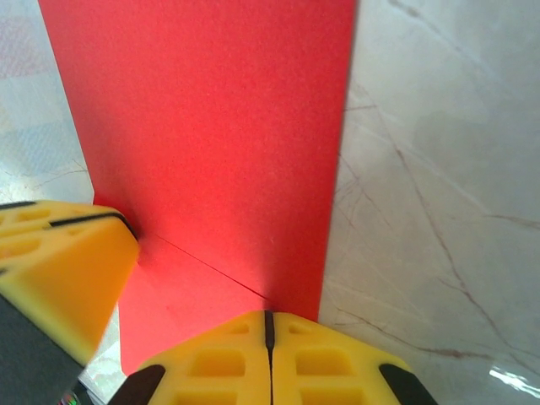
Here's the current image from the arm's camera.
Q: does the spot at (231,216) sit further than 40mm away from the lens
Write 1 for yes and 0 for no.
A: 1
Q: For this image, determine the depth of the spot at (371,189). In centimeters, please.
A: 5.9cm
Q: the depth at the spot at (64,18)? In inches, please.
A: 3.6in
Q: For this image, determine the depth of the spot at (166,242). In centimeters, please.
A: 10.8cm
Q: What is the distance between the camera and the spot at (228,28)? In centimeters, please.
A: 6.2cm
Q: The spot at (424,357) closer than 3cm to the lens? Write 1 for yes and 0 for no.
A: 0
